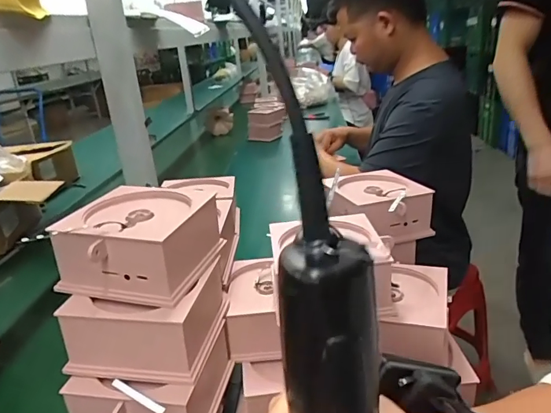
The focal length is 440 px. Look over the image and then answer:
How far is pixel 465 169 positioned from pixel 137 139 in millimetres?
800

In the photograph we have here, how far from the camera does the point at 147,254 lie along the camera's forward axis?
32.9 cm

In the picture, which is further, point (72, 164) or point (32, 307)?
point (72, 164)

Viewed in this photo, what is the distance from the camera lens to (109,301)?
0.35 m

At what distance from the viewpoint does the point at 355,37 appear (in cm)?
103.6

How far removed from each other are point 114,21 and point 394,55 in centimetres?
68.8

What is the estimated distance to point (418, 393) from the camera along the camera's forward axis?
288mm

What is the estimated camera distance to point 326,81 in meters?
2.24

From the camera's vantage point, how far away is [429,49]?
986 millimetres

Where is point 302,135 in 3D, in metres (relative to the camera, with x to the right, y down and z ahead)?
(0.010, -0.027, 0.168)

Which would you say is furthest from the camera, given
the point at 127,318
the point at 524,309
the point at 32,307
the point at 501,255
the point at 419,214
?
the point at 501,255

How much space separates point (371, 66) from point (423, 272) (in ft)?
2.53

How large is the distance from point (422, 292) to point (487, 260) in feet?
4.52

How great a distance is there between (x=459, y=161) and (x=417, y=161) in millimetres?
155

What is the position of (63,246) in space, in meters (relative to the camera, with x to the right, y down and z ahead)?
(-0.165, 0.031, 0.346)

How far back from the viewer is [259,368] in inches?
17.12

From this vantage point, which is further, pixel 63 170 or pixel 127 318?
pixel 63 170

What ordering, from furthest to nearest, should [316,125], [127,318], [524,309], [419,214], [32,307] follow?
[316,125] > [524,309] > [32,307] > [419,214] > [127,318]

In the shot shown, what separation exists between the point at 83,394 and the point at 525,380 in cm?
165.4

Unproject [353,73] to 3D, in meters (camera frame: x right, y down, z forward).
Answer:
(0.439, -0.746, 2.482)

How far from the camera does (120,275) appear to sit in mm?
345

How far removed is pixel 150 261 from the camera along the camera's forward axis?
33.2 centimetres

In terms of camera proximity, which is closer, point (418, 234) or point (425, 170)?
point (418, 234)
